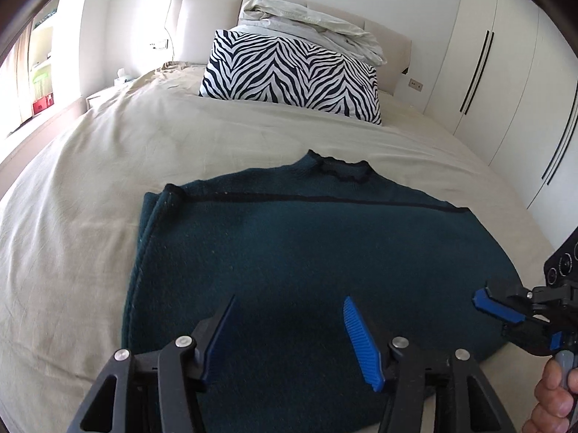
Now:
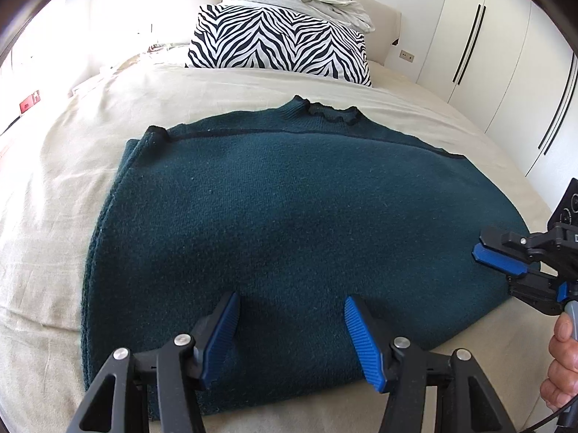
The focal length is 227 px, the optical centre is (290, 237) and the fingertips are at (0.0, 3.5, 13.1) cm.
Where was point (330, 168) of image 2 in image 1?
[340, 247]
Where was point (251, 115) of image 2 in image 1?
[265, 174]
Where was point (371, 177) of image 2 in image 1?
[377, 253]
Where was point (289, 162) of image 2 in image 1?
[303, 240]
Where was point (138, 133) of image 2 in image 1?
[154, 182]
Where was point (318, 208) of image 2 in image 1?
[328, 292]
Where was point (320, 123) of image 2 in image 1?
[332, 184]
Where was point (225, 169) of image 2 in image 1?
[244, 243]
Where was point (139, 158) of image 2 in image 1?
[159, 223]
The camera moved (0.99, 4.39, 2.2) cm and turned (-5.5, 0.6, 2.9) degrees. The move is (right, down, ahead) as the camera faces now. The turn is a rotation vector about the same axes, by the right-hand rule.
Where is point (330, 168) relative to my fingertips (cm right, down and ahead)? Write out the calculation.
In image 1: (340, 247)
Lens distortion: small
Without the rotation = (340, 247) rotated by (5.5, -0.6, -2.9) degrees = (337, 223)
Parallax in y = 223 - 168 = 55 px
Pixels from centre = 223 - 237 = -14 px
Depth = (focal length * move down - pixels from centre * move ahead) / parallax = (227 * 4.39 - (-14) * 2.2) / 55 = (996.53 - (-30.8)) / 55 = 1027.33 / 55 = 18.7 cm
Right of the camera ~ 3.5 cm
Down from the camera ~ -5.9 cm
Offset = (right, down, depth) - fingertips = (3.5, -5.9, 18.7) - (0.0, 3.5, 13.1) = (3.5, -9.4, 5.6) cm
Is that point where the fingertips would close? no
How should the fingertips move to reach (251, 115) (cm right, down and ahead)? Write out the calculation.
In image 1: (265, 174)
Lens distortion: too large to triangulate
Depth ~ 24.2 cm
Right of the camera ~ -4.7 cm
Down from the camera ~ -14.7 cm
Offset = (right, down, depth) - fingertips = (-4.7, -14.7, 24.2) - (0.0, 3.5, 13.1) = (-4.7, -18.2, 11.1) cm
Is that point where the fingertips would close? no
